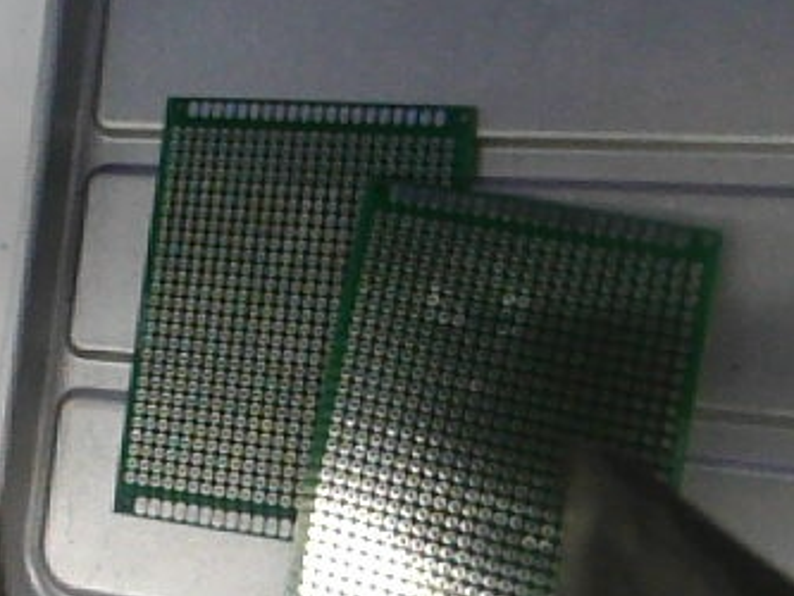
In the image from the wrist camera, what shift lines the gripper up on the shallow grey metal tray at (x=771, y=48)?
A. 8 centimetres to the right / 3 centimetres up
B. 8 centimetres to the left / 3 centimetres down
C. 8 centimetres to the left / 3 centimetres up
D. 8 centimetres to the right / 3 centimetres down

A.

Tell me whether the jaws would still fall short of the shallow grey metal tray at (x=771, y=48) once pushed 20 centimetres along their axis.
A. Yes
B. No

B.

